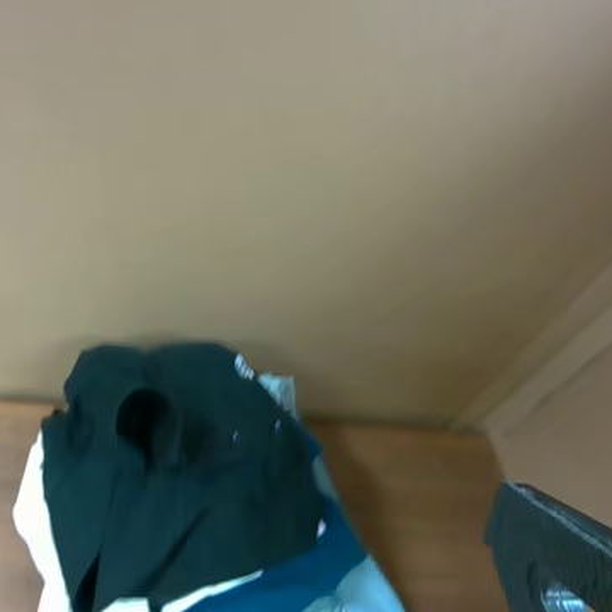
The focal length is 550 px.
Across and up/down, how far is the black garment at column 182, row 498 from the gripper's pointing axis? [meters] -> 0.042 left; 0.238 down
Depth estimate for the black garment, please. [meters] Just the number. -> 0.419
